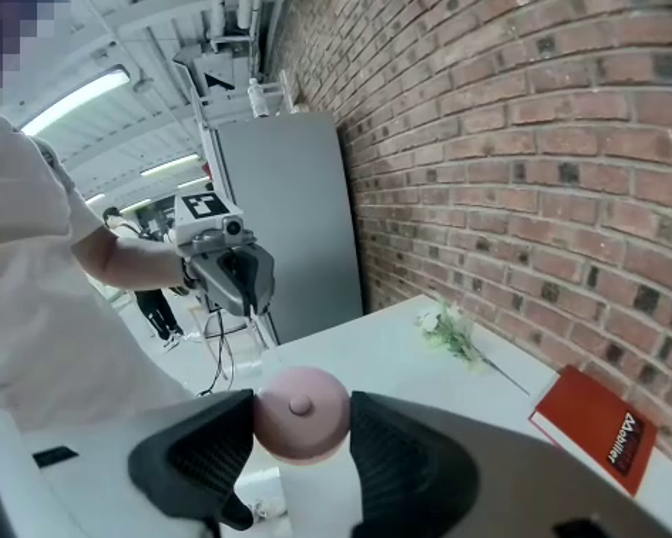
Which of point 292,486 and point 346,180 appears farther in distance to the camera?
point 346,180

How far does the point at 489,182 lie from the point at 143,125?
13.304 ft

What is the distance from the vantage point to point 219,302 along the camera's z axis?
200 millimetres

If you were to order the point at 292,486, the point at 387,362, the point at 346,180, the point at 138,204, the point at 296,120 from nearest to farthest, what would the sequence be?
1. the point at 292,486
2. the point at 387,362
3. the point at 296,120
4. the point at 346,180
5. the point at 138,204

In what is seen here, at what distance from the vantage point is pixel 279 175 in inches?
33.06

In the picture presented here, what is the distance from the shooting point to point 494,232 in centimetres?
47.3

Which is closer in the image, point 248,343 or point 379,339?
point 379,339

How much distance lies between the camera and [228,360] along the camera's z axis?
1.64 m

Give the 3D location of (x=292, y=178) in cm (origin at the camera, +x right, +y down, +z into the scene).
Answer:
(-17.5, -38.3, 86.4)

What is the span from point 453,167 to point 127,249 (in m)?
0.76

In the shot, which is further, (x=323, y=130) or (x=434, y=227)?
(x=323, y=130)

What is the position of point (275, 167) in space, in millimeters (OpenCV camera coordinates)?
(-238, -423, 824)

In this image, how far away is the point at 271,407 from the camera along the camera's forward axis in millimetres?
84

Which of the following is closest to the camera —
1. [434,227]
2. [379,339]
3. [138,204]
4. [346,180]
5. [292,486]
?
[292,486]

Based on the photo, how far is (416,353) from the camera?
1.676 ft

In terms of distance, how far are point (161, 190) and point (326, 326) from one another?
4.54 m

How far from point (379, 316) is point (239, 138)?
84.9 cm

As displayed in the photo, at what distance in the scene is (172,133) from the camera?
2807mm

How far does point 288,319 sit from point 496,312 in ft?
2.79

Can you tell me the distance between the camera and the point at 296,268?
0.97 meters

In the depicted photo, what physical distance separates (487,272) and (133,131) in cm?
423.8

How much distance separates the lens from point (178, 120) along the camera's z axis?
2340mm

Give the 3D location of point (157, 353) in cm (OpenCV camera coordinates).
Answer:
(-198.0, 92.4, 179.4)
